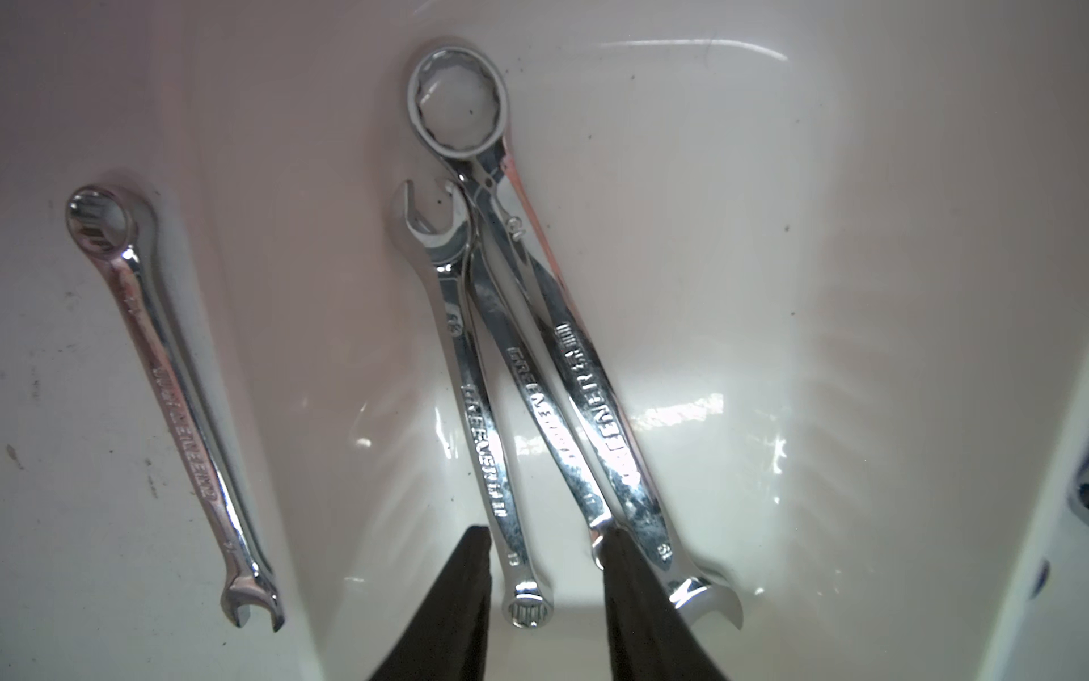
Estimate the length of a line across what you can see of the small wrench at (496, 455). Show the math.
Actual size ≈ 16.0 cm
Edges: (431, 226), (544, 623)
Size in the image = √((544 − 431)² + (623 − 226)²) = 413 px
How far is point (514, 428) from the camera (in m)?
0.145
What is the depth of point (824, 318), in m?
0.125
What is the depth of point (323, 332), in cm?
13.8
